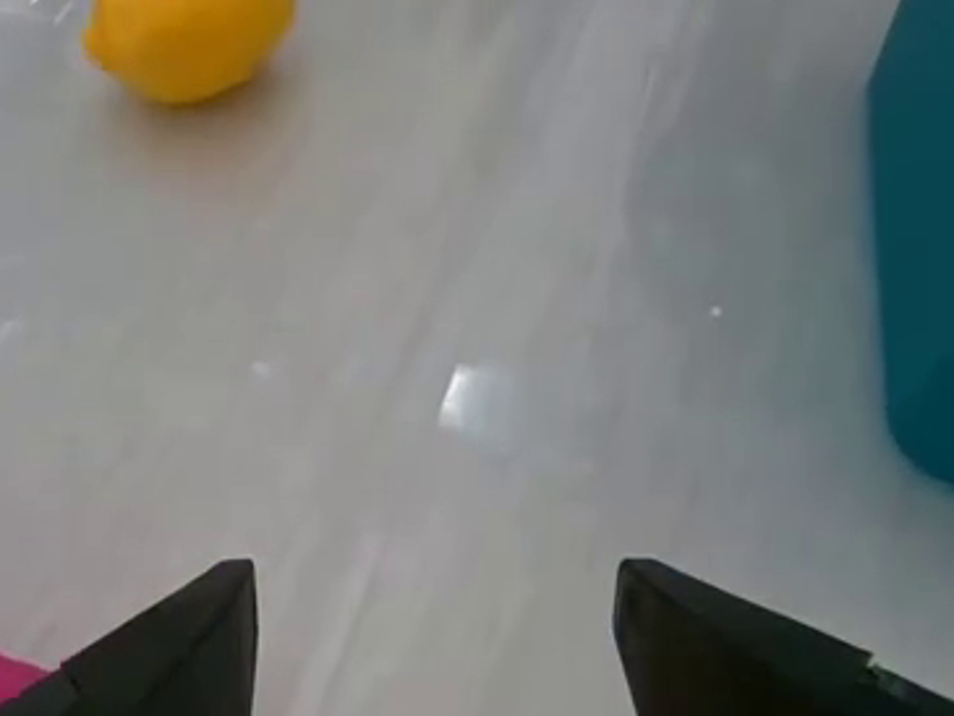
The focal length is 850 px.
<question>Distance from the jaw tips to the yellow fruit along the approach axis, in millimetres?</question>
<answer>194</answer>
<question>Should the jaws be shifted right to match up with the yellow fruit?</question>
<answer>nope</answer>
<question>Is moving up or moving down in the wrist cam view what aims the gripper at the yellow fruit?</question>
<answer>up</answer>
